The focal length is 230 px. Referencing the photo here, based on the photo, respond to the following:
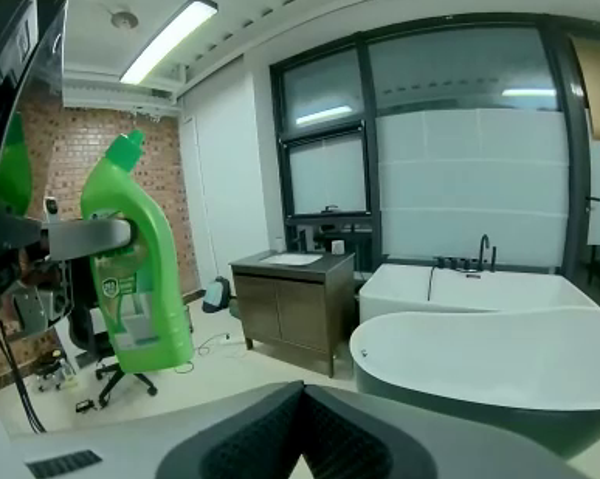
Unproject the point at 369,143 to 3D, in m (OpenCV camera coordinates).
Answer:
(0.552, -0.782, 1.799)

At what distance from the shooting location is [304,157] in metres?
2.195

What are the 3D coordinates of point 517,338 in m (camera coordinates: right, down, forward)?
(1.018, 0.434, 0.785)

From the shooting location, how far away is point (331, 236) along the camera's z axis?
7.140 ft

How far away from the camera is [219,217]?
2.522 m

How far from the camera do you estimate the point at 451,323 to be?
958mm

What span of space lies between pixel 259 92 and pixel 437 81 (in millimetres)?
1520

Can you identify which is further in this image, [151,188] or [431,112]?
[151,188]

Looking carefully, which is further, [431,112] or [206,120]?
[206,120]

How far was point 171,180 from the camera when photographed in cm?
267.7

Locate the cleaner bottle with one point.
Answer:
(134,268)

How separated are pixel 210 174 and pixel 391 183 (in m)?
1.867

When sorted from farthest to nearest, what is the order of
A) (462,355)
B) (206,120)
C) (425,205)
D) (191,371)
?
1. (206,120)
2. (425,205)
3. (191,371)
4. (462,355)

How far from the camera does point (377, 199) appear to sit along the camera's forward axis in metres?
1.867

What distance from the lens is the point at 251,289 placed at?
1.529 metres

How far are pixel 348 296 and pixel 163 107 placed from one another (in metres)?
2.872

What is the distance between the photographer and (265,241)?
2192 millimetres

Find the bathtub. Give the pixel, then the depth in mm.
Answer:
[507,355], 796 mm

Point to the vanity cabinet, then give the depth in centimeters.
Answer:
[292,301], 135.9 centimeters

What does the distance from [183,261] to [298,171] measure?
71.75 inches
